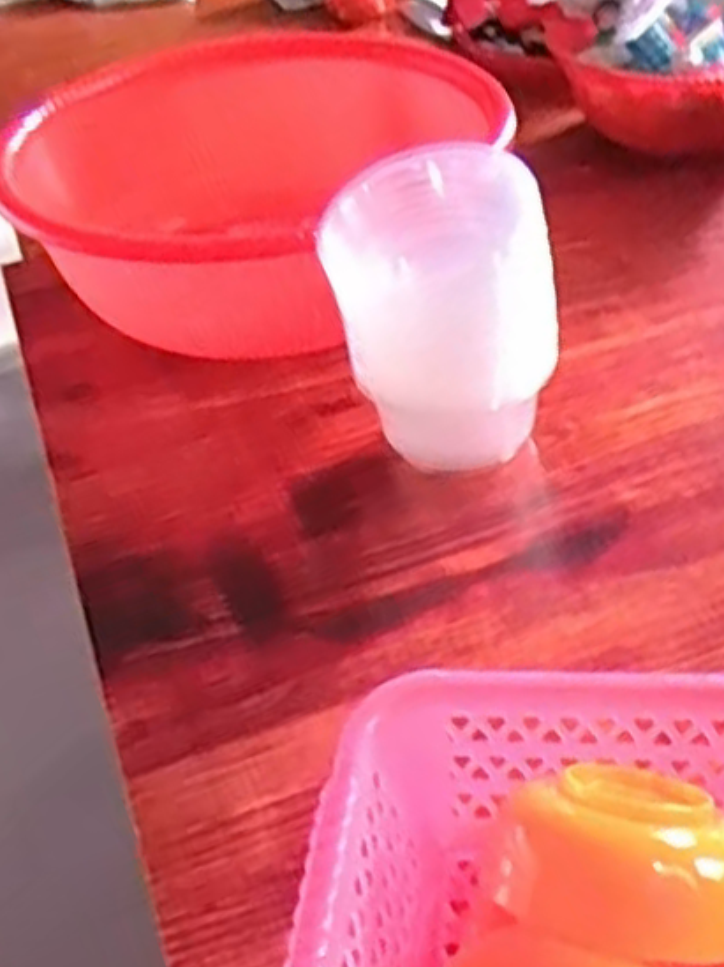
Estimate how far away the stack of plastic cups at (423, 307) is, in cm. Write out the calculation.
Edge pixels: (437, 144), (437, 472)
True size ≈ 18.9 cm
Apparent size = 472 − 144 = 328 px
Focal length ≈ 1160 px
Distance = focal length × true size ÷ apparent size = 1160 × 18.9 ÷ 328 = 66.8 cm
